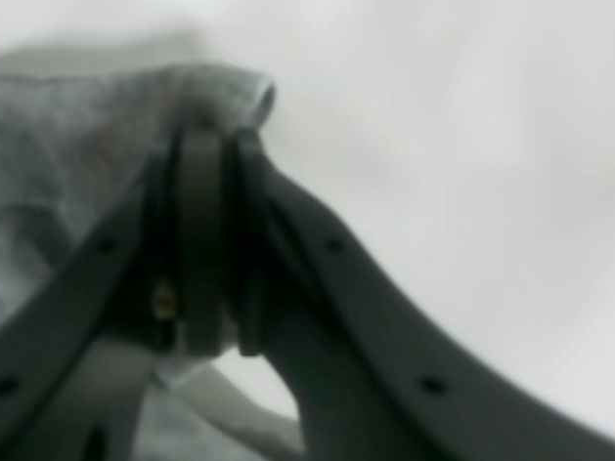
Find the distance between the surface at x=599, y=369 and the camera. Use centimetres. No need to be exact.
18 centimetres

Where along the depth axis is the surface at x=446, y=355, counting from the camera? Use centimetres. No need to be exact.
7 centimetres

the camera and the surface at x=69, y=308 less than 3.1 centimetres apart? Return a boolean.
False

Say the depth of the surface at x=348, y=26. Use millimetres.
163 millimetres

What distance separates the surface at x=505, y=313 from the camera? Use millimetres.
173 millimetres

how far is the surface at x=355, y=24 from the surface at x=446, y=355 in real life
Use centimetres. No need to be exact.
12 centimetres

